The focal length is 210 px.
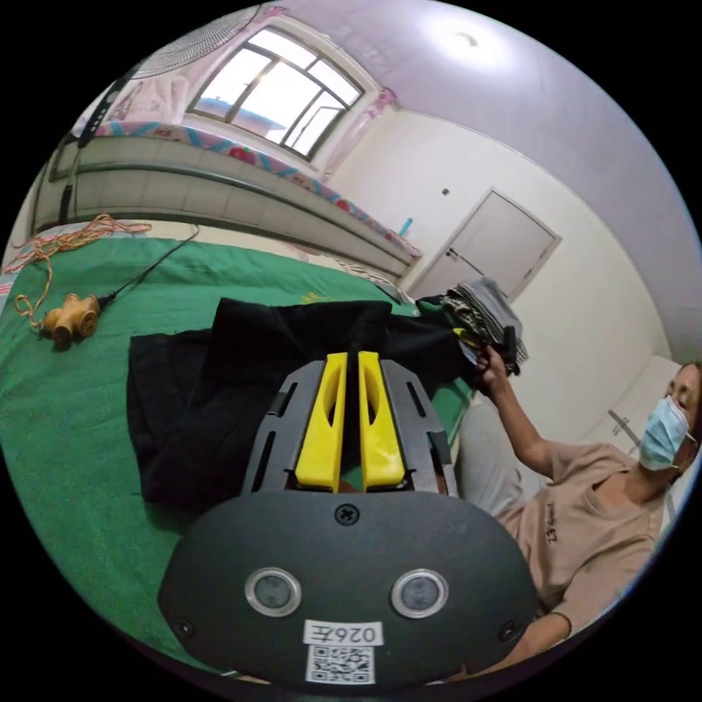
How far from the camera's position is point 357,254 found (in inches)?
77.50

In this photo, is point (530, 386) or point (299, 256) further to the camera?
point (530, 386)

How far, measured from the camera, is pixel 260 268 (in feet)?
1.79

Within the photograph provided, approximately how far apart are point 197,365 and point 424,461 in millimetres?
318

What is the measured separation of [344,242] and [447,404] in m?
1.68

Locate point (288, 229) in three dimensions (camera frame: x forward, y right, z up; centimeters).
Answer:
(127.0, -47.3, 90.6)

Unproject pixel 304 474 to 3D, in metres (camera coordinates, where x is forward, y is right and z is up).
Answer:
(0.061, -0.017, -0.040)

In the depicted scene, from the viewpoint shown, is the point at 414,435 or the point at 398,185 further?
the point at 398,185

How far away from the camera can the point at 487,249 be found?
2215 mm

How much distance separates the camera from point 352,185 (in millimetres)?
2880

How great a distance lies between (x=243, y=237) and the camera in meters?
0.69

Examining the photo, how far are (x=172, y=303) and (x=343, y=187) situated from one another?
12.972 ft

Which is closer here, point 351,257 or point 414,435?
point 414,435

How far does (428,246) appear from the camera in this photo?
8.573 feet

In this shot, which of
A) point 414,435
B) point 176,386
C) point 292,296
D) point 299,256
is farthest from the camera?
point 299,256

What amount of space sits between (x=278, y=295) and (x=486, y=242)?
115.56 inches

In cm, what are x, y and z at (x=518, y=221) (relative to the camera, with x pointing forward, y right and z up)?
(186.4, 221.1, 180.5)

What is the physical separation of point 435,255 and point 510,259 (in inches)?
41.98

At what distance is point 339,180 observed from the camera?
2.95 meters

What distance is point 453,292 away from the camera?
2.940ft

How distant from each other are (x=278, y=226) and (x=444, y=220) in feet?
7.93

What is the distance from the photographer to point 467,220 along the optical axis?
2.23 m

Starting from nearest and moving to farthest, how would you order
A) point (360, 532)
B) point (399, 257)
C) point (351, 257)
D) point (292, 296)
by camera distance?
point (360, 532), point (292, 296), point (351, 257), point (399, 257)
